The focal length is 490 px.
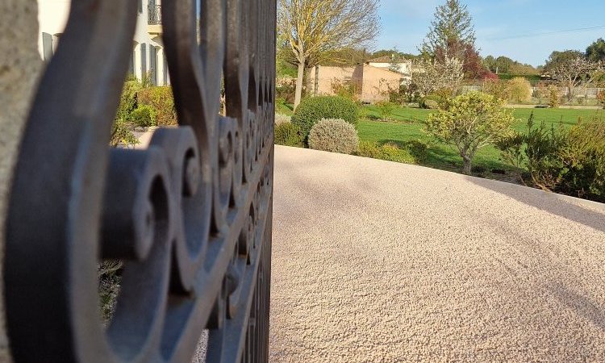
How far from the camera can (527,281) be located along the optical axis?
447 centimetres

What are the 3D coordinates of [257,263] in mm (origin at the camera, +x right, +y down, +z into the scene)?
(-98, 179, 1068)

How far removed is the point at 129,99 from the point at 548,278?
6.96 meters

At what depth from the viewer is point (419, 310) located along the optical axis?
13.0 feet

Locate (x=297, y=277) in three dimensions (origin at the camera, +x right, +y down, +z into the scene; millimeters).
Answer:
(-49, 895, 4527)

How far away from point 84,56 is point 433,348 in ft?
11.8

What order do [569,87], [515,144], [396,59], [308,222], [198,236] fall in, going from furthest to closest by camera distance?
[396,59], [569,87], [515,144], [308,222], [198,236]

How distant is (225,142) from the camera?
0.52 meters

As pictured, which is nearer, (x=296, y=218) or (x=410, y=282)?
(x=410, y=282)

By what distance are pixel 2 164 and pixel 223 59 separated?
1.03 ft

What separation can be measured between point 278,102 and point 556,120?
1460 cm

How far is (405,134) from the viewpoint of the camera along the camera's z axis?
1719cm

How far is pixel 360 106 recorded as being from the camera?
2522 centimetres

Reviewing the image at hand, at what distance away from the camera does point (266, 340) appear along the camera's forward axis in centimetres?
169

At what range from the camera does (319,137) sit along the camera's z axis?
12172mm

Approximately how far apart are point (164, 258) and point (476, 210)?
7017 mm

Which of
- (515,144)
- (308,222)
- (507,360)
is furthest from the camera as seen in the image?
(515,144)

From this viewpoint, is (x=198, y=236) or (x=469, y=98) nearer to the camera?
(x=198, y=236)

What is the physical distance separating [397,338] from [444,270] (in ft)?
4.72

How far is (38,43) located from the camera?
31cm

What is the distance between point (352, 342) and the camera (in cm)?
345

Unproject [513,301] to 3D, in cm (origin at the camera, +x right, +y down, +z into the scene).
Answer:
(178, 101, 412)

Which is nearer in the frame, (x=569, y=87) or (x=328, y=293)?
(x=328, y=293)
